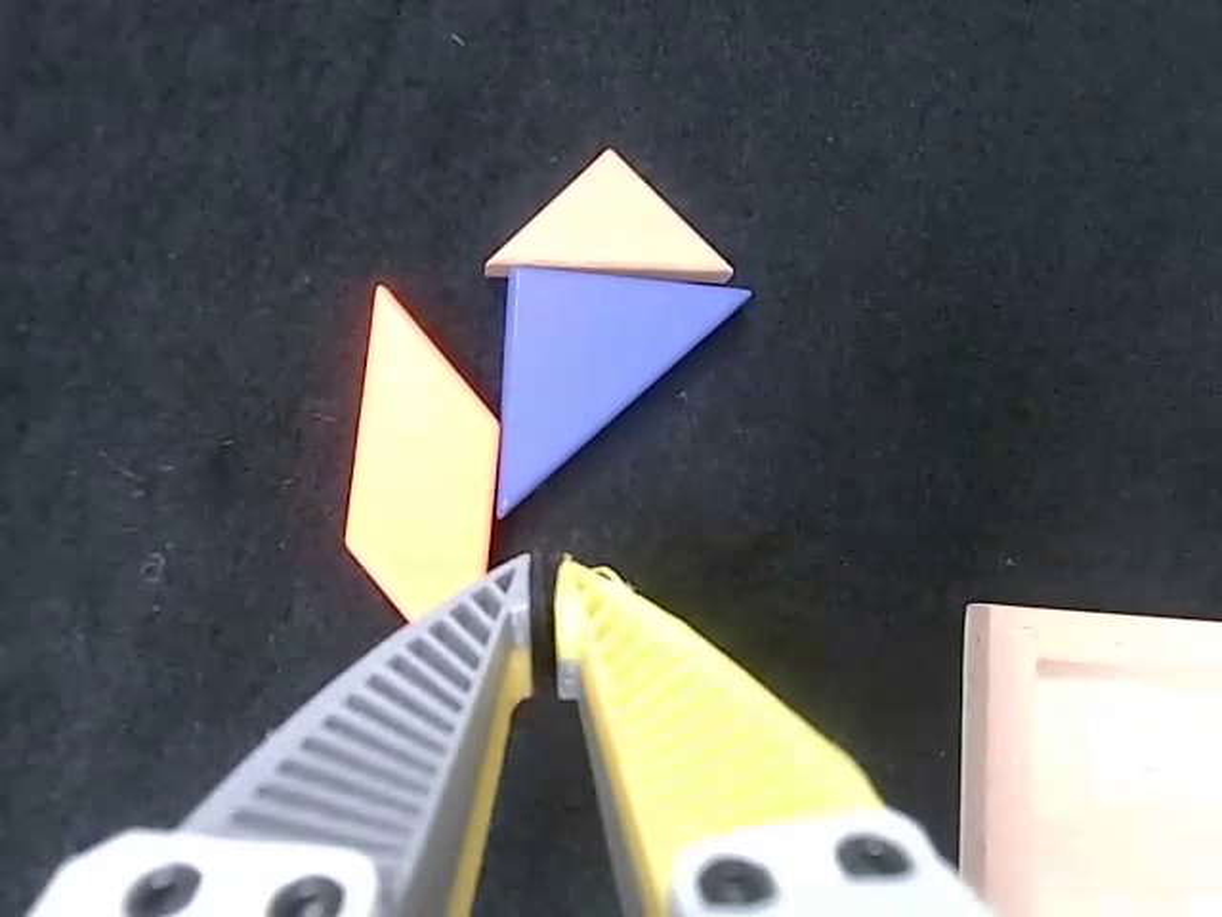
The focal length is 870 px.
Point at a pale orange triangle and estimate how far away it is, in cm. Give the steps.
Location: (611, 218)
Edge pixels: (609, 271), (612, 149)
Span in pixels = √((612 − 609)² + (271 − 149)²) = 122 px
Physical span ≈ 2.4 cm
Distance from the camera = focal length × physical span ÷ span in pixels = 870 × 2.4 ÷ 122 = 17.1 cm
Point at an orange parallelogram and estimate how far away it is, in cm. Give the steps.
Location: (424, 461)
Edge pixels: (355, 448), (496, 464)
Span in pixels = √((496 − 355)² + (464 − 448)²) = 142 px
Physical span ≈ 2.6 cm
Distance from the camera = focal length × physical span ÷ span in pixels = 870 × 2.6 ÷ 142 = 15.9 cm
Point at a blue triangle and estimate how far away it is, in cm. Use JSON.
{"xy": [583, 373], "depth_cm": 16.4}
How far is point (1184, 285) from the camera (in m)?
0.193
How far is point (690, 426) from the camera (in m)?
0.172
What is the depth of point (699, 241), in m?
0.170
